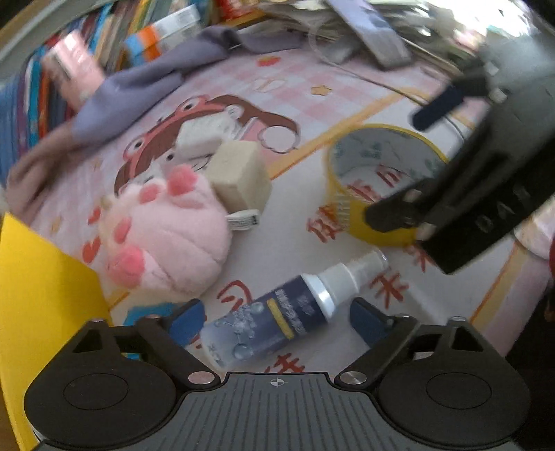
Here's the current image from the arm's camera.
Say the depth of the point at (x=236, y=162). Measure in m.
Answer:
0.166
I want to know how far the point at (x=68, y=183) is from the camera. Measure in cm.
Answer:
31.3
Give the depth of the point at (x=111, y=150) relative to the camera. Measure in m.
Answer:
0.313
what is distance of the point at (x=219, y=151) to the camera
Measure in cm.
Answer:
17.3
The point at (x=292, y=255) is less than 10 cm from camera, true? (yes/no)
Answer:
No.
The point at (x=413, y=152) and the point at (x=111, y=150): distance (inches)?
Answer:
15.2
